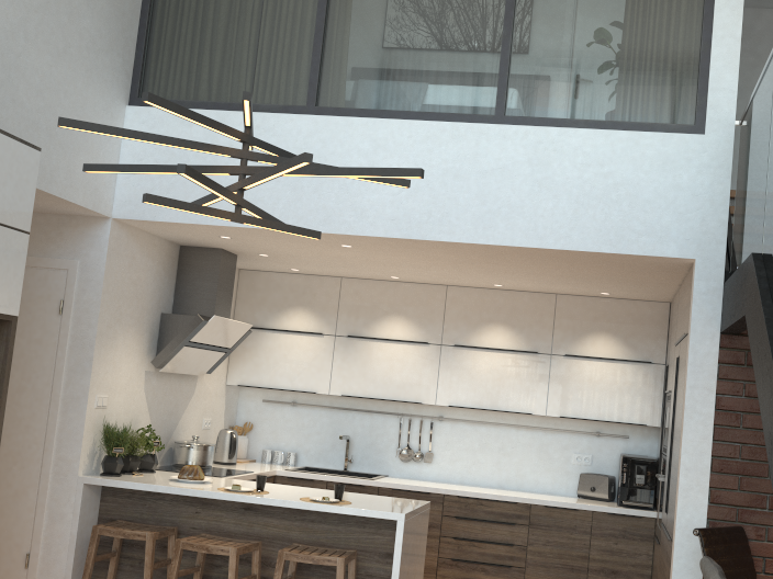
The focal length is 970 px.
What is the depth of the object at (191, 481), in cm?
602.6
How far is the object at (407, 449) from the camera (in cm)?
784.9
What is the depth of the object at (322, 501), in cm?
567.5
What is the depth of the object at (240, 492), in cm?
578.8
